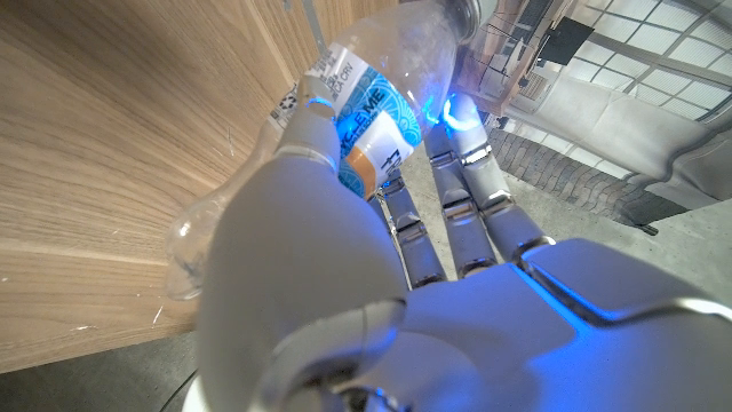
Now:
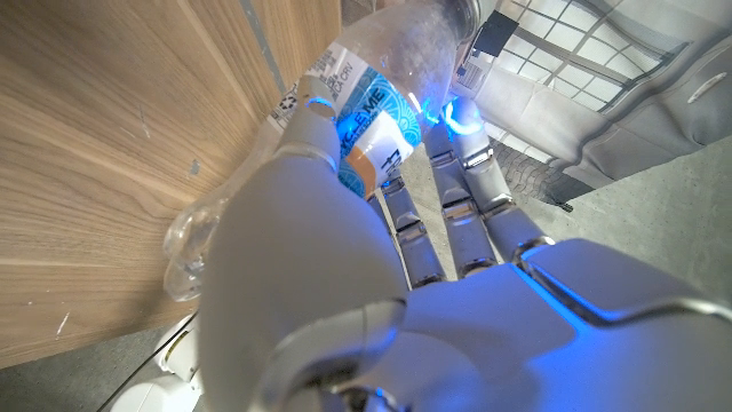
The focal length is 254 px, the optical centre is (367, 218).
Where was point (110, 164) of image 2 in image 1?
[203, 178]
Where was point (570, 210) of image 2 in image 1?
[653, 233]
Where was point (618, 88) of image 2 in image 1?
[725, 93]
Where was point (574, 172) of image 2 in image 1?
[661, 189]
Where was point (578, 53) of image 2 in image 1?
[670, 56]
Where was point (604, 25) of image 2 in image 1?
[707, 23]
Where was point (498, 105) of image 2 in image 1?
[565, 117]
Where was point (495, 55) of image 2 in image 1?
[564, 63]
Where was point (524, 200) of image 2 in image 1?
[593, 220]
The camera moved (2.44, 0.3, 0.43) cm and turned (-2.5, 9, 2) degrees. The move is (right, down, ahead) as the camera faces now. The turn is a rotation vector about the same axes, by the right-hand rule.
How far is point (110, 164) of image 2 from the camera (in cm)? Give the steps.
Same point in image 1: (203, 178)
Lens distortion: small
With the camera's turn undone = (203, 178) rotated by (2.5, -9, -2) degrees = (136, 168)
Shift in x = 136 - 110 = 26 px
Pixels from centre = 136 - 367 = -231 px
Depth = (focal length × move right - pixels from centre × move ahead) / shift = (254 × 2.44 - (-231) × 0.43) / 26 = (619.76 - (-99.33)) / 26 = 719.09 / 26 = 27.7 cm
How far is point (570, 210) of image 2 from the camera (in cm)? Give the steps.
Same point in image 1: (653, 233)
Lens distortion: small
With the camera's turn undone = (653, 233) rotated by (2.5, -9, -2) degrees = (576, 213)
Shift in x = 576 - 570 = 6 px, too small to triangulate
Depth by eye ≈ 90.9 cm
